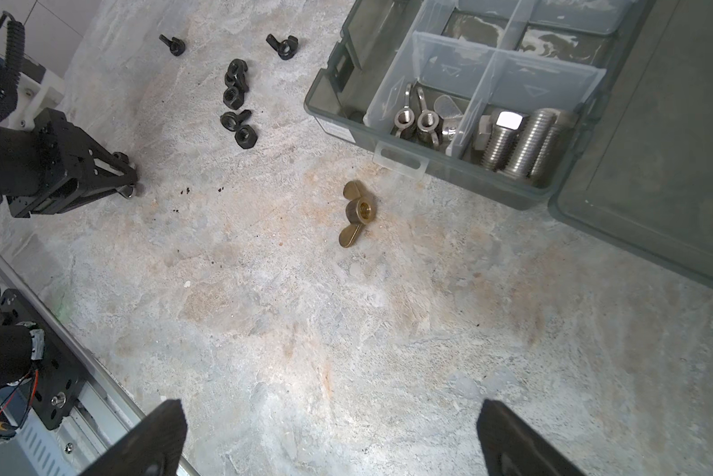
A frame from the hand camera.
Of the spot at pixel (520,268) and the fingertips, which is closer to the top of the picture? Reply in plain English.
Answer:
The spot at pixel (520,268) is closer to the top edge than the fingertips.
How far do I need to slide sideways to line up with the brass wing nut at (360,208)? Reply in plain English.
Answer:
Laterally, the brass wing nut at (360,208) lies away from the gripper tips by 1.2 in to the right.
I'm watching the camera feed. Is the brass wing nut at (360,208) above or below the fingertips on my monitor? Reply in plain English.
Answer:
In the frame, the brass wing nut at (360,208) is above the fingertips.
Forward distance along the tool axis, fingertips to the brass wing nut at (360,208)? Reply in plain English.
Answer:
Moving straight along its axis, the tool tip reaches the level of the brass wing nut at (360,208) after 7.4 in.
